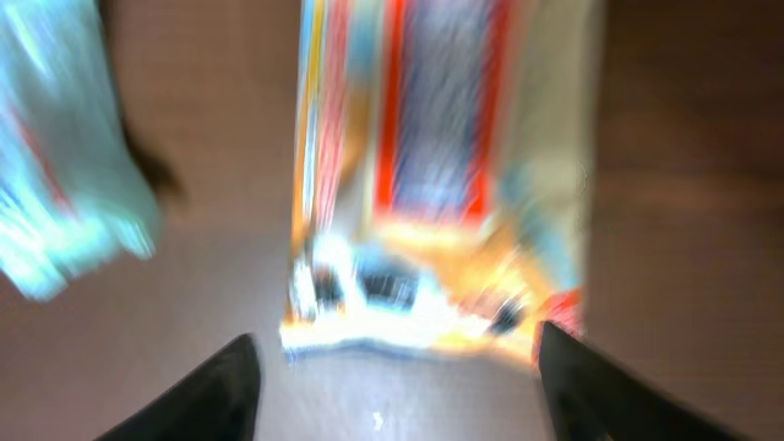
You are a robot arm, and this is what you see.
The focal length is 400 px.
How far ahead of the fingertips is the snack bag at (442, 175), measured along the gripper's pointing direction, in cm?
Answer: 9.9
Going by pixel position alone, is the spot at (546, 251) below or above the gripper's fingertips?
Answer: above
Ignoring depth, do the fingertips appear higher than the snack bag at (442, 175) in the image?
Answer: no
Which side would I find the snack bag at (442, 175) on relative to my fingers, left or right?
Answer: right
